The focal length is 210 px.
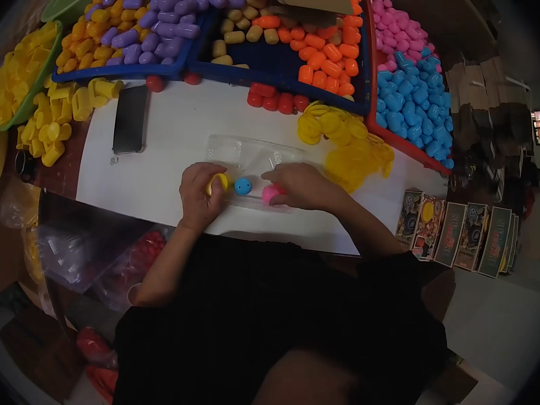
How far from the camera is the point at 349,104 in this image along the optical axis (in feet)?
1.231

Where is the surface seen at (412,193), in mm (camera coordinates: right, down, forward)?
(383, -25, 460)

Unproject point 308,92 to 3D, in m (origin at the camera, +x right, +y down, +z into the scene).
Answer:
(0.079, -0.220, 0.372)

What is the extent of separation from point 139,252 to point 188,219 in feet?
2.681

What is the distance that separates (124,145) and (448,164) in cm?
82.6

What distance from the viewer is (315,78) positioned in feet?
1.276

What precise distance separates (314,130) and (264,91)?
0.418 feet

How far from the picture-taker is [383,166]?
45.7 centimetres

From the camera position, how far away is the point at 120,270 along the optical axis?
84.2 centimetres

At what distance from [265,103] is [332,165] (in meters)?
0.189

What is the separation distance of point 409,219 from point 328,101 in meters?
0.365

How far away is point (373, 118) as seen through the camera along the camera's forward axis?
0.376m

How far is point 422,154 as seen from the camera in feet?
1.388

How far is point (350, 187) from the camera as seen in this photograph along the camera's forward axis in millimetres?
436

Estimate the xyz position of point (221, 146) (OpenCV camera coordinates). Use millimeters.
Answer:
(-93, -107, 378)

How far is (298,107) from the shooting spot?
39.3 centimetres

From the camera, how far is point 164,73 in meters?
0.304
